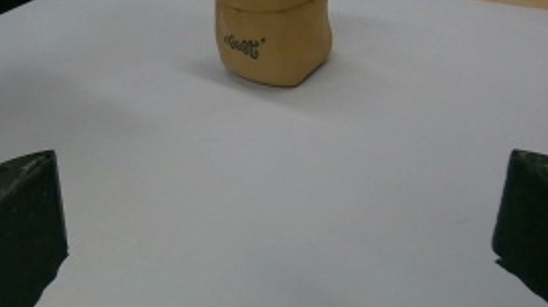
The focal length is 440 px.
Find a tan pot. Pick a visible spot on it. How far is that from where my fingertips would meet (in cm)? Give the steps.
Where the fingertips would meet: pixel (272, 161), depth ≈ 11.2 cm
Tan pot: pixel (271, 29), depth ≈ 28.3 cm
Forward = object depth - fingertip depth = 28.3 - 11.2 = 17.1 cm
Right of the fingertips ≈ 1.3 cm
Down from the fingertips ≈ -7.5 cm
Straight-line distance = √(forward² + right² + down²) = √(17.1² + 1.3² + (-7.5)²) = 18.7 cm
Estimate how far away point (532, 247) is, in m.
0.083
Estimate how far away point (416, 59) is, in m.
0.311
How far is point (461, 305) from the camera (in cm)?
17.1
